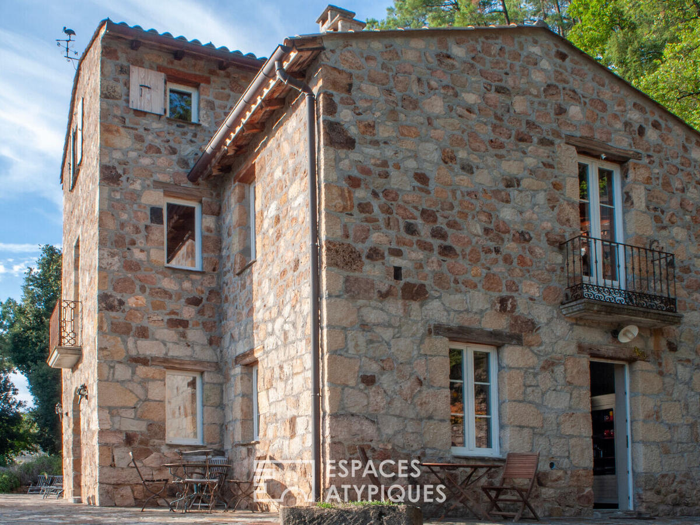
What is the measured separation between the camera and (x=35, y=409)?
23.8 m

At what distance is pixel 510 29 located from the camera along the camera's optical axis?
10.1m

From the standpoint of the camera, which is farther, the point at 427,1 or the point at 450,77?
the point at 427,1

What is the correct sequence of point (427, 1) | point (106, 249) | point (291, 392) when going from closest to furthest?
point (291, 392)
point (106, 249)
point (427, 1)

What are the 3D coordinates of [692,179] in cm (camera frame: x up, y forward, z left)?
(112, 1119, -462)

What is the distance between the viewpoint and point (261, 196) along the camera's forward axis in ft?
34.6

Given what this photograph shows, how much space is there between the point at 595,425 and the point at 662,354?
2.81 metres

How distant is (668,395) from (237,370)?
5433 mm

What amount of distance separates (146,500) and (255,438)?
5.20ft

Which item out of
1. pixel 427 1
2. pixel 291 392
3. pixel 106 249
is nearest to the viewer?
pixel 291 392

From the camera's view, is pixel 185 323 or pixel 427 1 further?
pixel 427 1

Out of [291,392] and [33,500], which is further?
[33,500]

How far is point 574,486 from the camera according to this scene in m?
9.17

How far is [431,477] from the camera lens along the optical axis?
8.41 metres

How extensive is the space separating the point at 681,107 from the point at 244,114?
9.12 metres

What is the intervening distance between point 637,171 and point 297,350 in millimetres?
5063

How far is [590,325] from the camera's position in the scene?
9727 millimetres

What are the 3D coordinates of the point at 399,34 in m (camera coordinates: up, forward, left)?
(2.59, 9.45, -0.56)

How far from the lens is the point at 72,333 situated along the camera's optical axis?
510 inches

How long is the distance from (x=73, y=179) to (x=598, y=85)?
868 centimetres

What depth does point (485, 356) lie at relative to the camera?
9.26 meters

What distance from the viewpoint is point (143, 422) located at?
11086mm

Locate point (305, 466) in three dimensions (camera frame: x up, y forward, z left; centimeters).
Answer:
(-208, 846, 45)
